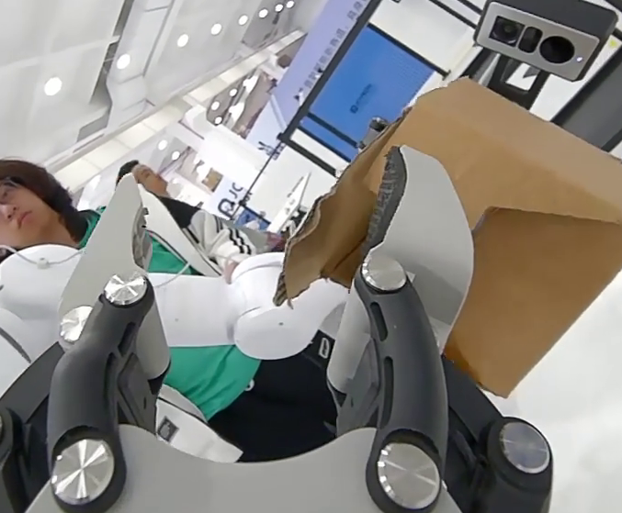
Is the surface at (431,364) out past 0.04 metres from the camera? yes
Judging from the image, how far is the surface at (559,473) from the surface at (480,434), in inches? 18.2 inches
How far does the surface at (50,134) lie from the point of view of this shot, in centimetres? 402.5 centimetres
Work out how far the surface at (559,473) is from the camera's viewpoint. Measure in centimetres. 46.2 centimetres
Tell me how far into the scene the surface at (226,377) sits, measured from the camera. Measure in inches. 35.7 inches
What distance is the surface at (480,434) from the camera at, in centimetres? 8.2 centimetres
